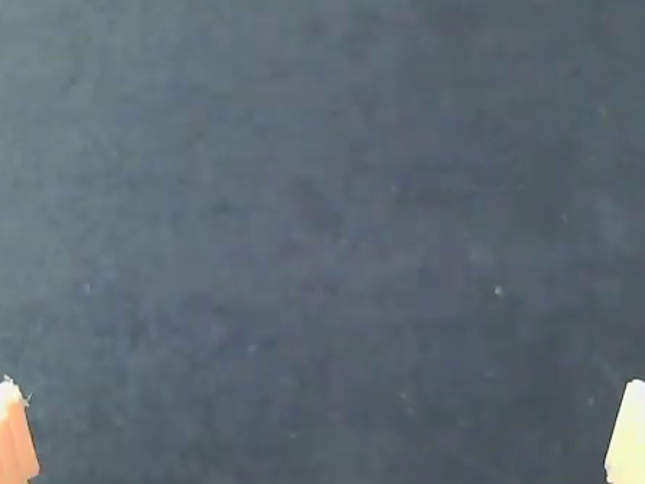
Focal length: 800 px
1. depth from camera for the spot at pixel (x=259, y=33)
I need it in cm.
Around 44.8 centimetres.
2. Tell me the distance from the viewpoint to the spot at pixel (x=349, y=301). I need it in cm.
Around 37.1 centimetres.
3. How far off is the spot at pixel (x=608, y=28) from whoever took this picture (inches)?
Around 17.5 inches.
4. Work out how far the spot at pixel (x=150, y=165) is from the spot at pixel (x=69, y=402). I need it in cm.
Around 13.2 centimetres.
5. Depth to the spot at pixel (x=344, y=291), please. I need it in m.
Around 0.373 metres.
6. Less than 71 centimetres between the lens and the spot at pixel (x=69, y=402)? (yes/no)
Yes.
